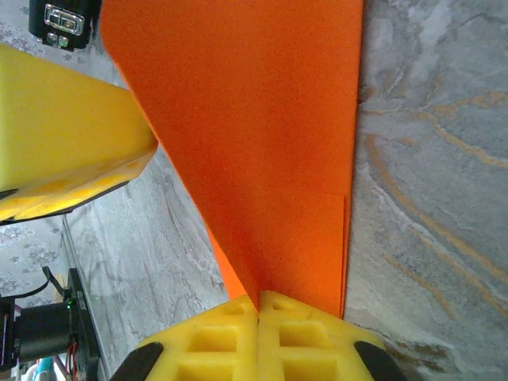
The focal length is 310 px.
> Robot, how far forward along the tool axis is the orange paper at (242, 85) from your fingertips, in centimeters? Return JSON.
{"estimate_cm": 2.5}
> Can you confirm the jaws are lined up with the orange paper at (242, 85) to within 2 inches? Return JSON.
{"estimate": false}
